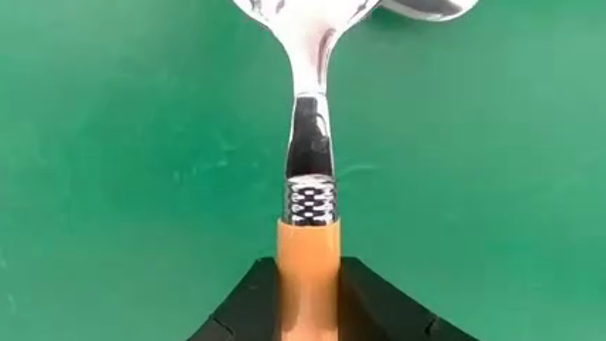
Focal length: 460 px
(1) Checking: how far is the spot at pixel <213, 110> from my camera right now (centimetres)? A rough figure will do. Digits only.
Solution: 16
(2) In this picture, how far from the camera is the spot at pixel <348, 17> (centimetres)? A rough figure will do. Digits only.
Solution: 9
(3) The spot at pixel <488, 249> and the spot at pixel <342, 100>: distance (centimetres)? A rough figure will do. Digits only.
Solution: 9
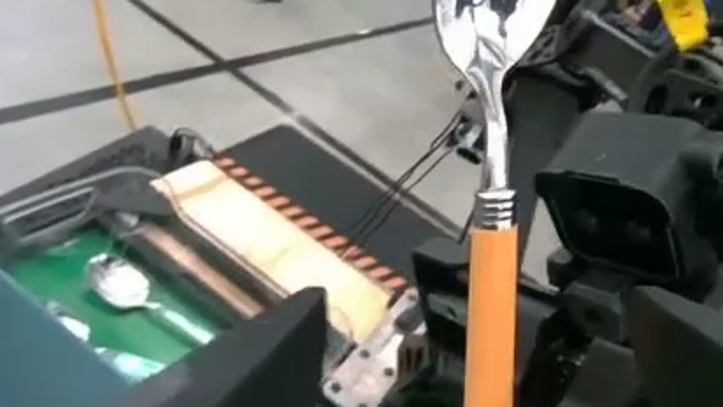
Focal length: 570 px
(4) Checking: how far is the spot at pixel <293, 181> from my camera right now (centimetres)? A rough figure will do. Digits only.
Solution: 217
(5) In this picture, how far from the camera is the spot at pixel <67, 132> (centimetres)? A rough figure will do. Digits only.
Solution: 192
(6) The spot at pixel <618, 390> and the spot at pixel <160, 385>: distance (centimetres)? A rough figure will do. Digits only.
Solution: 13
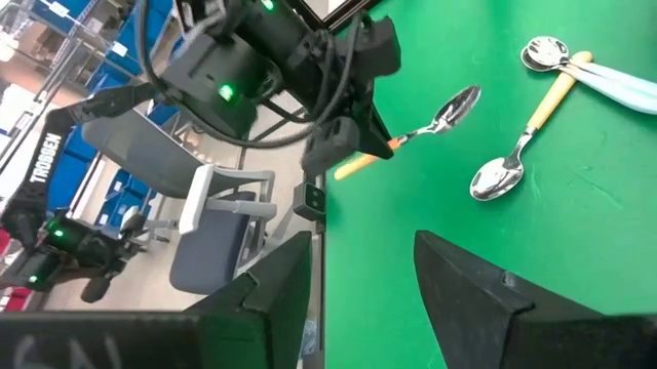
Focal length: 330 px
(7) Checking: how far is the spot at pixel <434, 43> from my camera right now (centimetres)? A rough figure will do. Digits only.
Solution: 50
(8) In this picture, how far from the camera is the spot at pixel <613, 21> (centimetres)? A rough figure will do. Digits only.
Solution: 34
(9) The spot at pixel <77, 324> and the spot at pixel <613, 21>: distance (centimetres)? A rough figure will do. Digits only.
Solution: 47
